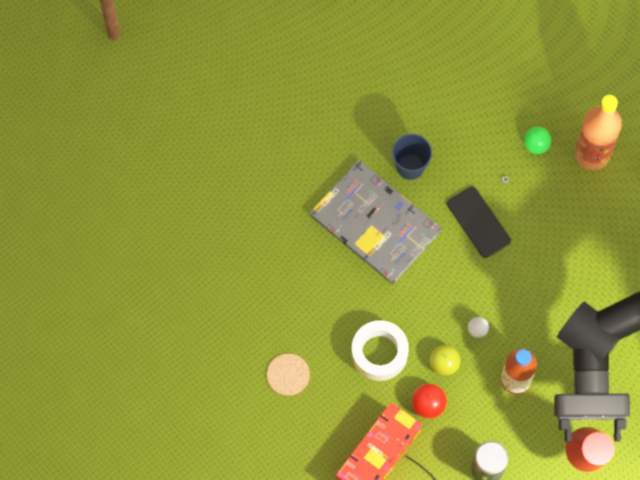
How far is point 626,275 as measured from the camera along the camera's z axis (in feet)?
15.447

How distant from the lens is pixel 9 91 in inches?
190.33

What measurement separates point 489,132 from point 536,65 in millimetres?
186

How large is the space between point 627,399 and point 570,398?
0.373 ft

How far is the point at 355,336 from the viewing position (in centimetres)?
462.0

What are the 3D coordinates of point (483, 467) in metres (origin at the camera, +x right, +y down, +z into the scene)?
(0.324, 0.451, 4.463)

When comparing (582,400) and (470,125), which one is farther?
(470,125)

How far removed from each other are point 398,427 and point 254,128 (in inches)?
28.88

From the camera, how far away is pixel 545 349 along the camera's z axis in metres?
4.661

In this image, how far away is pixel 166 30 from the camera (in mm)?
4876

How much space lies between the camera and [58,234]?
4738 mm

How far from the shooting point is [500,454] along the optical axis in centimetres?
447.1

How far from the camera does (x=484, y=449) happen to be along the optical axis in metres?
4.474

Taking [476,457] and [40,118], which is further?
[40,118]

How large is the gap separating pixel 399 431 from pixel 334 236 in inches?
18.00

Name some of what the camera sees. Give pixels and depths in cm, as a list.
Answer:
- bottle [518,371]: 449.3 cm

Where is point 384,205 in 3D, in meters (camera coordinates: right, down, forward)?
(0.136, -0.073, 4.736)
